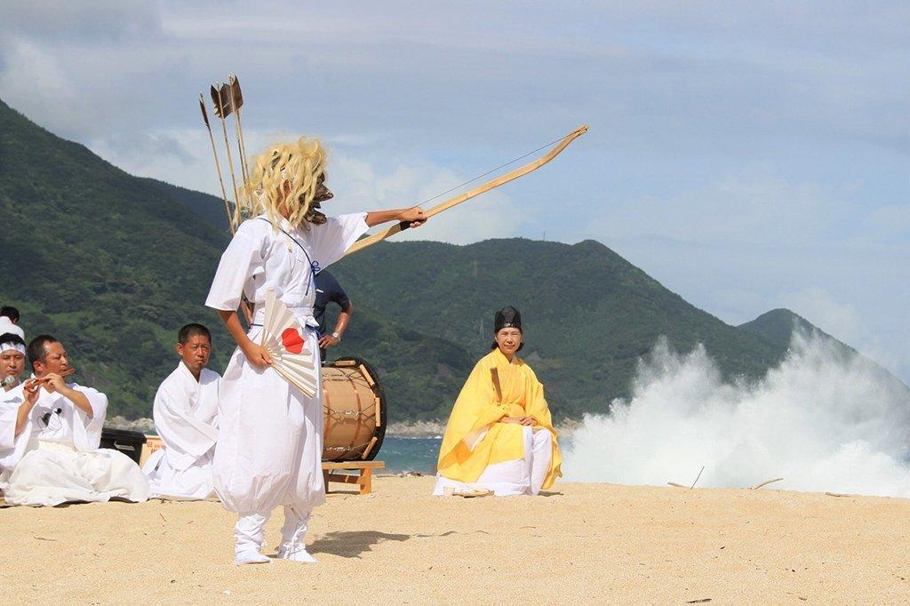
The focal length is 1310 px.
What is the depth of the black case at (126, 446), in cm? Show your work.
Opposite edges: (101, 437), (142, 448)
Physical size ≈ 35.7 cm
Size in pixels = √((142 − 101)² + (448 − 437)²) = 42 px
Depth = focal length × physical size / size in pixels = 1310 × 35.7 / 42 = 1113.5 cm
